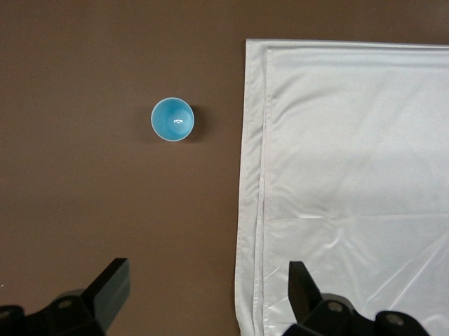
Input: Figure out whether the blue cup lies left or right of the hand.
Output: left
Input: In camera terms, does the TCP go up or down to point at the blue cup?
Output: up
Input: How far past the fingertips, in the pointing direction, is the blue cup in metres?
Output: 0.402 meters
